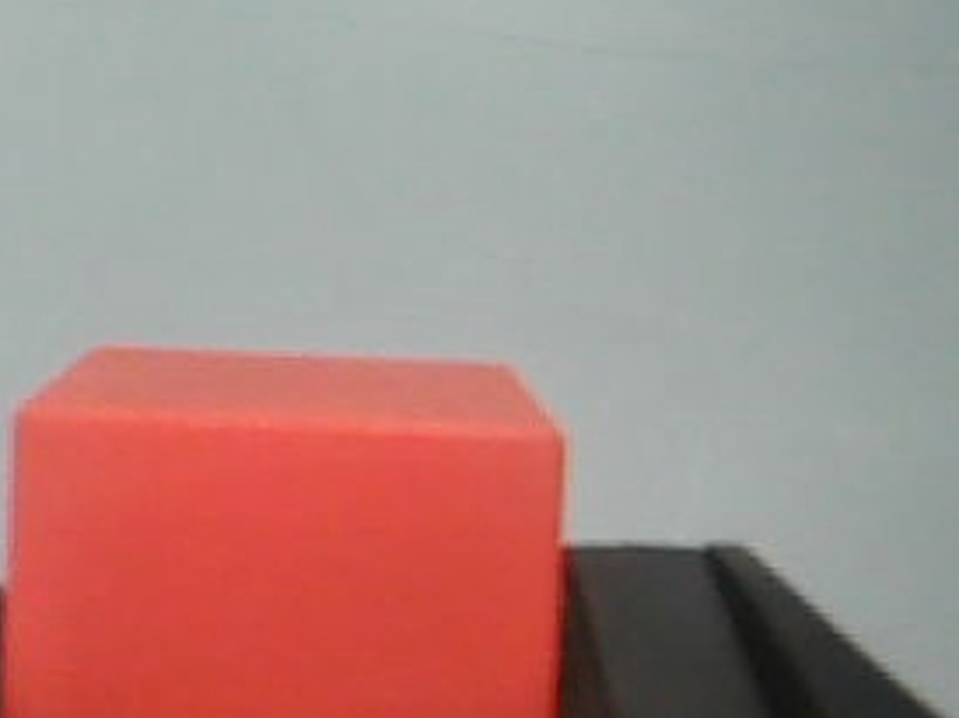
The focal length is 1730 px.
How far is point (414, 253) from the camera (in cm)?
141.4
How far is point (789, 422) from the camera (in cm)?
128.9
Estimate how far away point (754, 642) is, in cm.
10.7
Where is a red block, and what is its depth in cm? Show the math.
Position in the image: (285, 611)
Edges: (6, 643), (555, 672)
Span in pixels = √((555 - 6)² + (672 - 643)²) = 550 px
True span ≈ 3.5 cm
Depth = focal length × true span / span in pixels = 1730 × 3.5 / 550 = 11.0 cm
